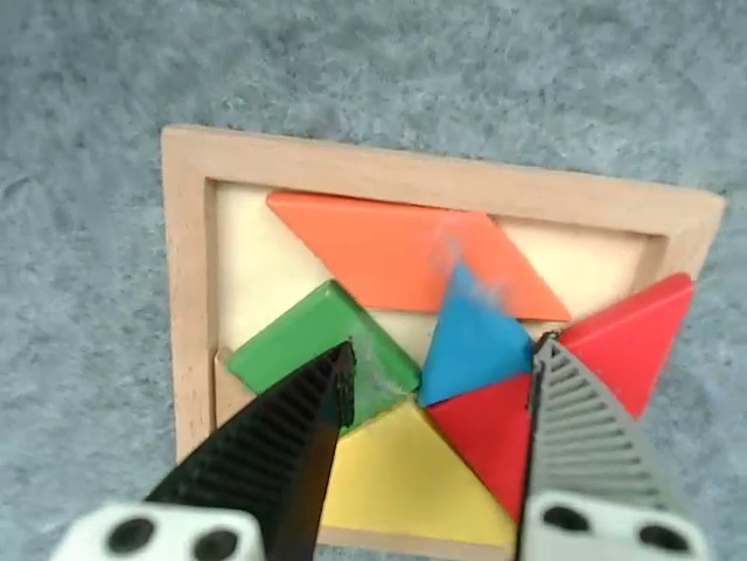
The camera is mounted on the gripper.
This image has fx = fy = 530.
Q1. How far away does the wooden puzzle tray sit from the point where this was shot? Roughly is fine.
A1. I'd say 0.13 m.

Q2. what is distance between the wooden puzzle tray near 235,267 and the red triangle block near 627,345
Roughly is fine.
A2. It's about 0.09 m.

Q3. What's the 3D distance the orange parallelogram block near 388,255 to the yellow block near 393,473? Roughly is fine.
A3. Roughly 0.06 m in a straight line.

